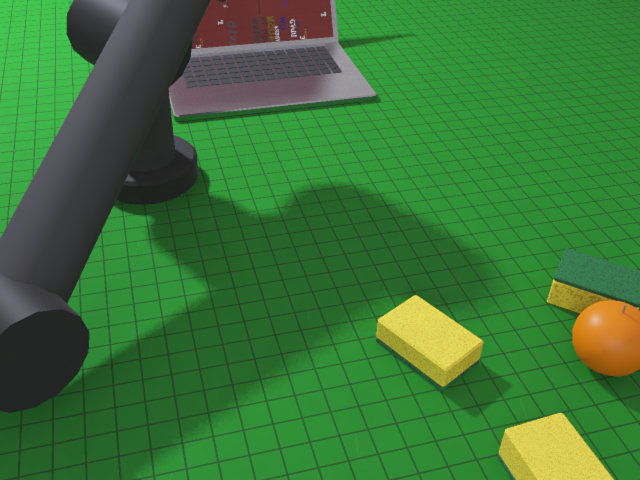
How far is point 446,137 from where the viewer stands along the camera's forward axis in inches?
42.99

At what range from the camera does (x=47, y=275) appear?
2.084 ft

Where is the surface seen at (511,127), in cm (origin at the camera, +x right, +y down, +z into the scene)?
(29.6, -17.4, 112.2)

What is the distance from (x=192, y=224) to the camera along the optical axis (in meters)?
0.90

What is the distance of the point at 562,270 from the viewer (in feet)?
2.60

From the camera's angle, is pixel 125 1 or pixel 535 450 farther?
pixel 125 1

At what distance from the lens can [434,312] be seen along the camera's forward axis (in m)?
0.74

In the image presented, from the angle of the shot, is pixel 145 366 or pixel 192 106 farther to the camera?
pixel 192 106

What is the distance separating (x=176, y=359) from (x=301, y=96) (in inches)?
22.33

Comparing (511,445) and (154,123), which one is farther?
(154,123)

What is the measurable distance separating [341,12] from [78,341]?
1045mm

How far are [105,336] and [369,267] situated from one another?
304 millimetres

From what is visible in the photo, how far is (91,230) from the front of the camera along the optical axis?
0.68 m

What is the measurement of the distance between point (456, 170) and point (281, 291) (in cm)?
35.1

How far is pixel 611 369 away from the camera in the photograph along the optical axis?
694 mm

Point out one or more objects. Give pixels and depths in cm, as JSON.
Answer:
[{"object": "laptop", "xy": [266, 61], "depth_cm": 125.5}]

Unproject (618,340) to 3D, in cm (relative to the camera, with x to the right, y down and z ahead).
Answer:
(28.1, 9.5, 68.2)

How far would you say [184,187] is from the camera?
0.94 meters
